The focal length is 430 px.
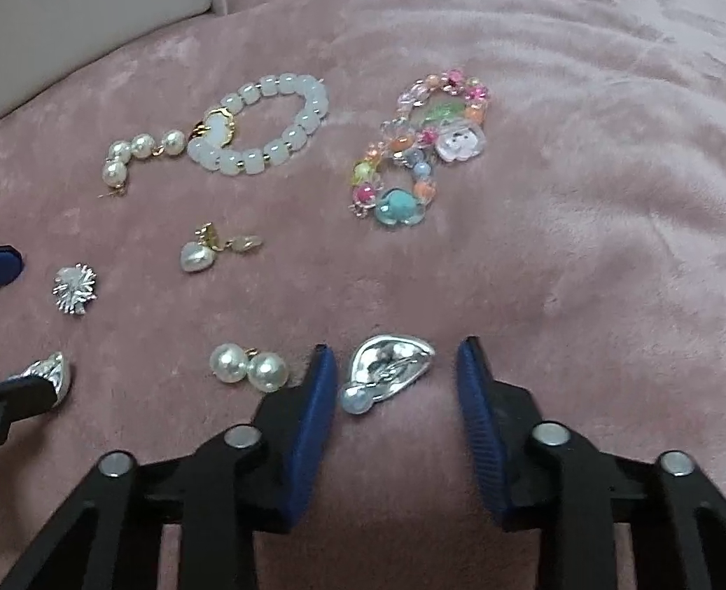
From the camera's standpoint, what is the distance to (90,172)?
166 millimetres

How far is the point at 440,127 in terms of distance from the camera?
6.19 inches

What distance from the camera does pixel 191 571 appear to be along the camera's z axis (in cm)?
5.1

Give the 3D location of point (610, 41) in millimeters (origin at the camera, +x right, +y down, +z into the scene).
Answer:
(144, -145, 189)

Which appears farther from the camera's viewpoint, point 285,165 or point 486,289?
point 285,165

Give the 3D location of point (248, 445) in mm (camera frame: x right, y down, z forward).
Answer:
(-23, 30, 80)

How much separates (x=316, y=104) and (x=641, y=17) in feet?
0.803

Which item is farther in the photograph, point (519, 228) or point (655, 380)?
point (519, 228)

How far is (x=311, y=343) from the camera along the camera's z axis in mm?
126

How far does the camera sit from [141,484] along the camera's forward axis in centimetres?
7.2

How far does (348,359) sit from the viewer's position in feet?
0.403

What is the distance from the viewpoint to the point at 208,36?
0.211 metres

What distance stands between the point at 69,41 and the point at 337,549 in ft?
0.970

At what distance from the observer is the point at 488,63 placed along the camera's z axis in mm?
178

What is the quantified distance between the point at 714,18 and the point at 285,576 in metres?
0.469

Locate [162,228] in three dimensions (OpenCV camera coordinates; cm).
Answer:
(-7.8, -2.4, 15.3)

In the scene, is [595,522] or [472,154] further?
[472,154]

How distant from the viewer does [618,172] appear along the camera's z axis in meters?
0.137

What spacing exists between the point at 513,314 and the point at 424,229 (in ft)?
0.132

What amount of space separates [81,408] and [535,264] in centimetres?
15.9

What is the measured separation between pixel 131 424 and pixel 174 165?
11.0 centimetres

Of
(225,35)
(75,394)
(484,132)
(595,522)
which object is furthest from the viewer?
(225,35)

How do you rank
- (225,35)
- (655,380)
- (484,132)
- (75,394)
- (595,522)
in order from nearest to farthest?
(595,522) < (655,380) < (75,394) < (484,132) < (225,35)
